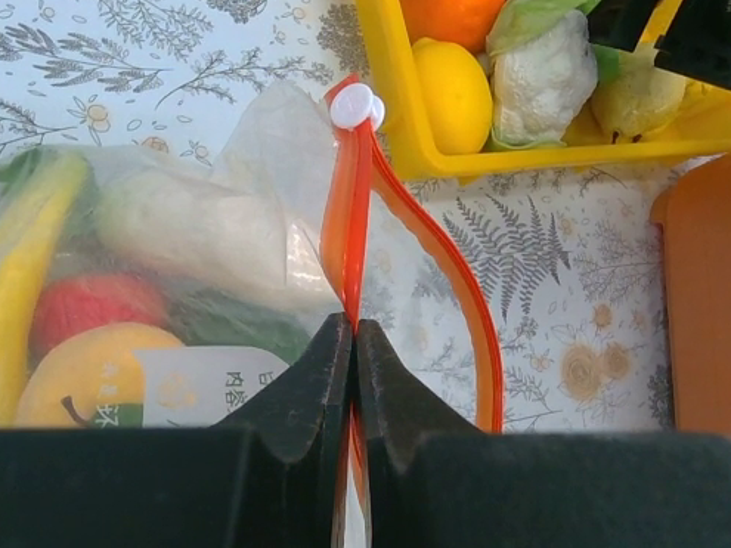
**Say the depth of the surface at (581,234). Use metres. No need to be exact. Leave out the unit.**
0.50

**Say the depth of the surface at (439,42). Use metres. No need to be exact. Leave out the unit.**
0.40

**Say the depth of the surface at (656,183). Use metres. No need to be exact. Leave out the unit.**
0.56

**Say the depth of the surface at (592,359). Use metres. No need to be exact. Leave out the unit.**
0.48

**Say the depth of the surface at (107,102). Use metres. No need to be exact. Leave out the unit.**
0.34

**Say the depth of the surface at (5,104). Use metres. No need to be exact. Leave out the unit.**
0.32

